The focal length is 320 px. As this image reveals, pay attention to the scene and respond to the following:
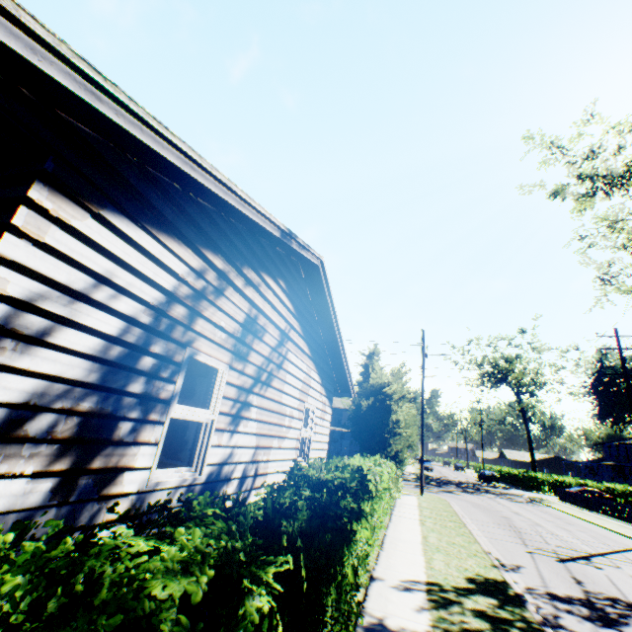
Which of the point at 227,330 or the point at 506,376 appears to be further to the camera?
the point at 506,376

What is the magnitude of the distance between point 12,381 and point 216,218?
3.02m

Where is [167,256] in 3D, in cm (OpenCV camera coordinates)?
(-171, -69, 363)

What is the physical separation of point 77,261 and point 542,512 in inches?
1209

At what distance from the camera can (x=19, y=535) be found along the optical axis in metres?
1.31

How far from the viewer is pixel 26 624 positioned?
1151 millimetres

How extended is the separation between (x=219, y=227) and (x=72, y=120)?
6.89ft

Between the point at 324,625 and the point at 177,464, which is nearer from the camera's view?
the point at 324,625

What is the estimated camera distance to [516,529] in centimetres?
1489

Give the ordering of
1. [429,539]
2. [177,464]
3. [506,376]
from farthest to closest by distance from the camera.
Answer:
1. [506,376]
2. [177,464]
3. [429,539]

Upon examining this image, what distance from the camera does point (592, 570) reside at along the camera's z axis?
10.1m

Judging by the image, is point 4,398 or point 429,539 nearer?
point 4,398

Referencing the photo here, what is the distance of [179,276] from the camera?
3820mm

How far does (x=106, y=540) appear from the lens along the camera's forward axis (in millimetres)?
1640

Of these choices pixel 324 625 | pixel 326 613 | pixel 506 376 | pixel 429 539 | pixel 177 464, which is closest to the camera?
pixel 326 613

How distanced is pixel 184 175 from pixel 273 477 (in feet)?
19.2

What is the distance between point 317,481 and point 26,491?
13.4 ft

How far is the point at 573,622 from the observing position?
6.35 metres

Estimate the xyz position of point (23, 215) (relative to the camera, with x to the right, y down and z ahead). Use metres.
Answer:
(-2.12, -0.73, 2.29)

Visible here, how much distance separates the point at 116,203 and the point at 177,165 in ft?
2.24

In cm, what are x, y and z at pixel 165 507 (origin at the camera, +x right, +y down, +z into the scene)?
(-121, 154, 254)

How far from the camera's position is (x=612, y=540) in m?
15.6

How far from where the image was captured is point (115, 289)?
301 centimetres
